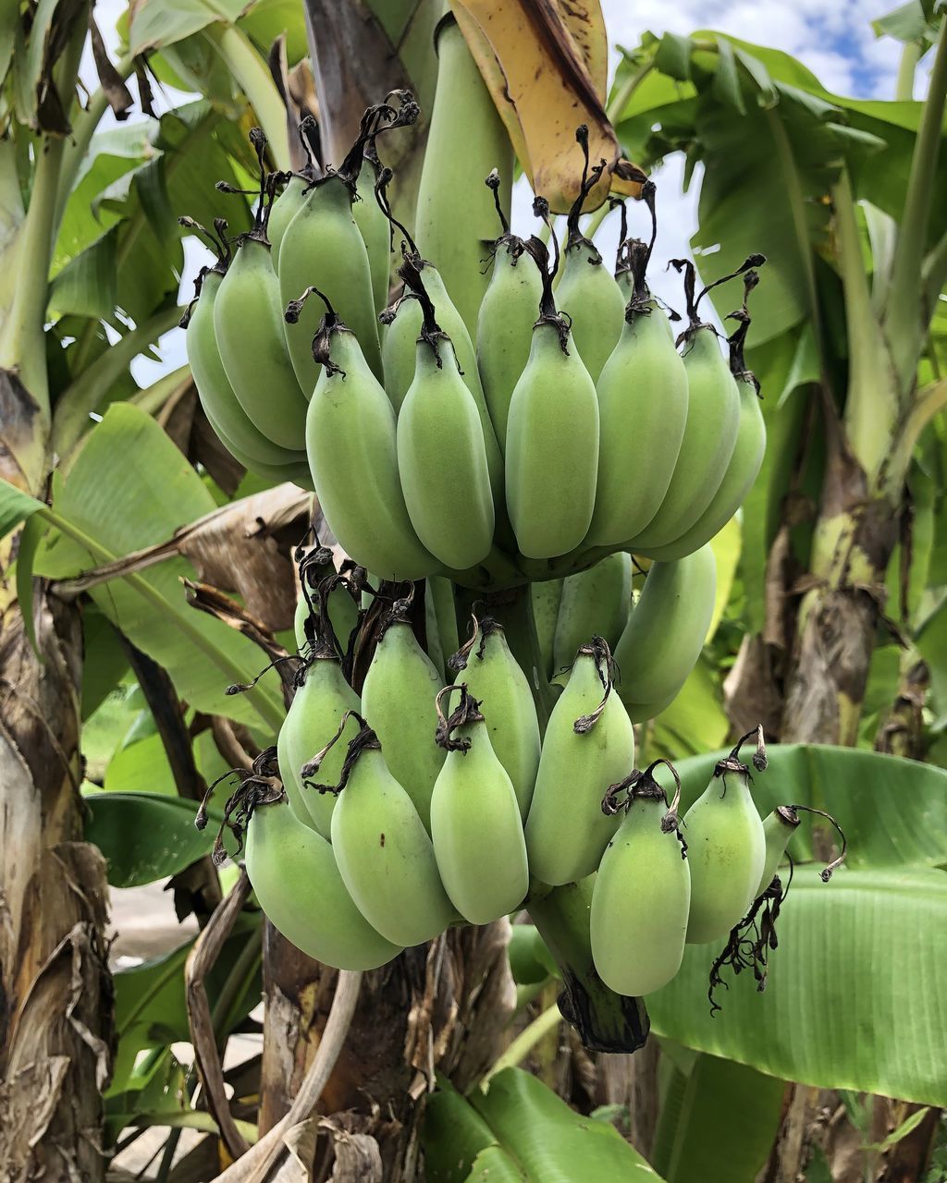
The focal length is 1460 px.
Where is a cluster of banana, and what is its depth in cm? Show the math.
Location: (461, 400)
Opposite edges: (197, 300), (756, 476)
Apparent size = √((756 − 197)² + (476 − 300)²) = 586 px
Real size ≈ 25.4 cm
Distance = focal length × real size / apparent size = 1460 × 25.4 / 586 = 63.3 cm
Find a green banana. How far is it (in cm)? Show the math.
Location: (639, 415)
Opposite edges: (621, 543), (650, 185)
Apparent size = √((650 − 621)² + (543 − 185)²) = 359 px
Real size ≈ 15.2 cm
Distance = focal length × real size / apparent size = 1460 × 15.2 / 359 = 61.8 cm
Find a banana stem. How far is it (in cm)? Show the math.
Location: (582, 975)
Opposite edges: (550, 892), (620, 1051)
Apparent size = √((620 − 550)² + (1051 − 892)²) = 174 px
Real size ≈ 7.7 cm
Distance = focal length × real size / apparent size = 1460 × 7.7 / 174 = 64.6 cm
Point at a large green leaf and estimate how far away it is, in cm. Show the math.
Location: (152, 600)
Opposite edges: (88, 436), (267, 737)
Apparent size = √((267 − 88)² + (737 − 436)²) = 350 px
Real size ≈ 27.3 cm
Distance = focal length × real size / apparent size = 1460 × 27.3 / 350 = 113.9 cm
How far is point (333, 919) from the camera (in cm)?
62.5
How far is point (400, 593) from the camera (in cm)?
65.9
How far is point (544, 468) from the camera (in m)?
0.598
